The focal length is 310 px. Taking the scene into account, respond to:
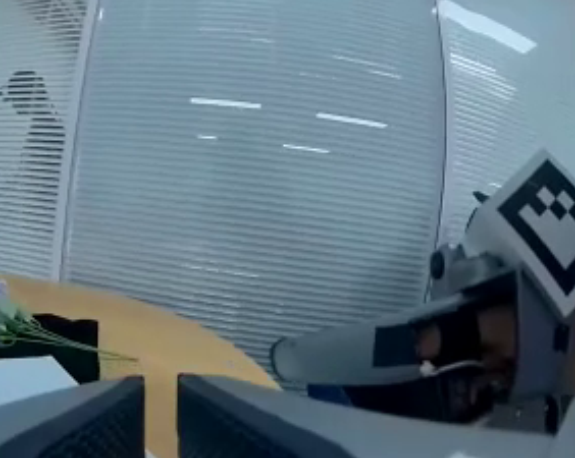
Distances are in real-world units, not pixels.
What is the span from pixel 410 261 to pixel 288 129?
0.52 metres

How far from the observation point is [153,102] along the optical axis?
76.4cm

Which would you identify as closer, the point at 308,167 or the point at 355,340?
the point at 355,340

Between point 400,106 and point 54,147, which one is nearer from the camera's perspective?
point 54,147

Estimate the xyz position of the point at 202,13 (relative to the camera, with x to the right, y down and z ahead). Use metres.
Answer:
(-0.201, -0.645, 0.784)

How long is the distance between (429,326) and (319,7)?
3.310 ft

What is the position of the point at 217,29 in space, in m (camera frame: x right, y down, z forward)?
(-0.164, -0.585, 0.797)

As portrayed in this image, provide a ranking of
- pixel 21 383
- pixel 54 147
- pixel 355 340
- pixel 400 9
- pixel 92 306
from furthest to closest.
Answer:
pixel 400 9 > pixel 54 147 > pixel 92 306 > pixel 21 383 > pixel 355 340

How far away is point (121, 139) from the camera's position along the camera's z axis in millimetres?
747

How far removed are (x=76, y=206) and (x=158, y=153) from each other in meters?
0.29

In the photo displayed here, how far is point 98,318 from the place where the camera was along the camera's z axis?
0.54 m

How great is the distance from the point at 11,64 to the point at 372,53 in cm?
114.4

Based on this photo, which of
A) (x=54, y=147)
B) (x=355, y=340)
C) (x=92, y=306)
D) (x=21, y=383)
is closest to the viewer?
(x=355, y=340)

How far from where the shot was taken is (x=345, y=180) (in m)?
0.90

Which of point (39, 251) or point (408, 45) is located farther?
point (408, 45)

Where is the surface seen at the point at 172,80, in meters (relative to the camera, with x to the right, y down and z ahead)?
(-0.297, -0.427, 0.773)

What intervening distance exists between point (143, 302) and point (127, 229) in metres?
0.22

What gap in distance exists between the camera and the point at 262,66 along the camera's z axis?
0.83 meters

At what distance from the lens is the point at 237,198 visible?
2.733 ft

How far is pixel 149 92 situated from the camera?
0.76 meters

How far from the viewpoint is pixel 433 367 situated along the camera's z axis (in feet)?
0.51

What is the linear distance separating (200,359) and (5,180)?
80.6 centimetres

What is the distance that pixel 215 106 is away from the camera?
80.6 cm
